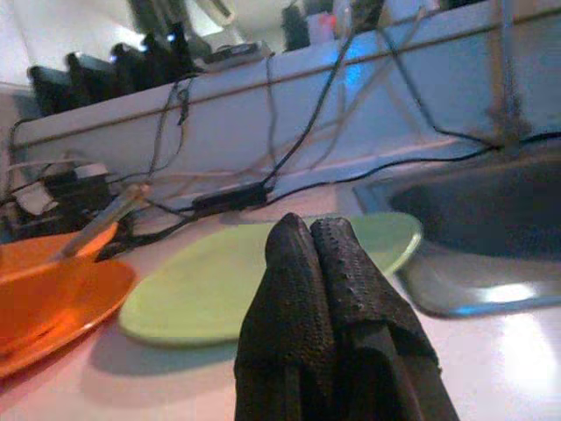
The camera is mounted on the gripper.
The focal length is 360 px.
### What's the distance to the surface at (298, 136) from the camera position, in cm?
I'd say 60.9cm.

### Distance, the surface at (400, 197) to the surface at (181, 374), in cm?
That's roughly 39.5cm.

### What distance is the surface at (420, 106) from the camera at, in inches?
It's about 22.9in away.

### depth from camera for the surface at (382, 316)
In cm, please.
Looks like 6.1cm.

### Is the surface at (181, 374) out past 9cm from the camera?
yes

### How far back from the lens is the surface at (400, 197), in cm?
I'd estimate 49.9cm.

